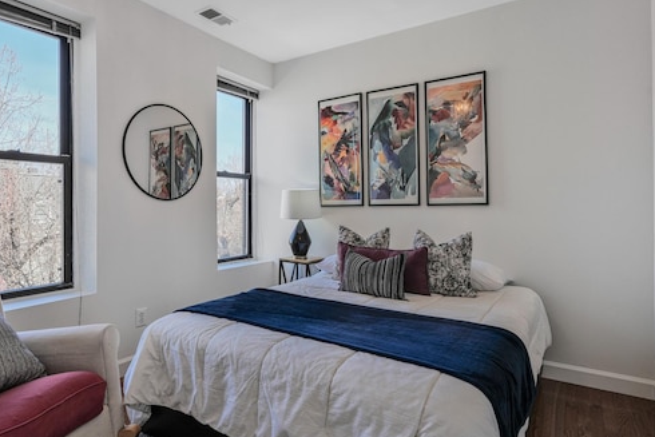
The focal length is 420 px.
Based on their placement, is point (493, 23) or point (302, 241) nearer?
point (493, 23)

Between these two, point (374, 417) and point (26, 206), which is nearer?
point (374, 417)

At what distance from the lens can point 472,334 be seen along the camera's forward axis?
6.36 feet

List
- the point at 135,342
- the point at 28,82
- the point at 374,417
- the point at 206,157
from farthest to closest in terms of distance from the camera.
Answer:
the point at 206,157, the point at 135,342, the point at 28,82, the point at 374,417

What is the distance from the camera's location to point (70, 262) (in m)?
2.70

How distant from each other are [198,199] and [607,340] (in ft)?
10.1

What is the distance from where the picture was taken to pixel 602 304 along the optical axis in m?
2.92

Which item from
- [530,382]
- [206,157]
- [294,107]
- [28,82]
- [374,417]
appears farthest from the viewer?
[294,107]

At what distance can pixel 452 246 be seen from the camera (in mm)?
2904

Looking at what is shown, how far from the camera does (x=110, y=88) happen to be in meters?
2.70

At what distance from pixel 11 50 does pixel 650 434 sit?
4178 millimetres

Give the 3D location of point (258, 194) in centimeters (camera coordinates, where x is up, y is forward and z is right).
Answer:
(26, 440, -75)

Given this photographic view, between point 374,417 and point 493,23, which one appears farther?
point 493,23

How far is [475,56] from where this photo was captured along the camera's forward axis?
10.6 ft

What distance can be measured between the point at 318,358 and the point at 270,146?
9.78 feet

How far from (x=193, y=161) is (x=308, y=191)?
1074mm

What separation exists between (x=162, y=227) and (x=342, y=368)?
2.09 metres

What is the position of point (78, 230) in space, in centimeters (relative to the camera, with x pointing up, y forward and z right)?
(-8, 272, -172)

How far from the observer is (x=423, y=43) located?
3.44 m

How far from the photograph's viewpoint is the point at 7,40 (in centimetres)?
232

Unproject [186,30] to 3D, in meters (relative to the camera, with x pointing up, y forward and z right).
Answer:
(1.55, 3.25, -1.16)

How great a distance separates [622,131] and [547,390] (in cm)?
173

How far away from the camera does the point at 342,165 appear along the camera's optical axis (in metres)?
3.84
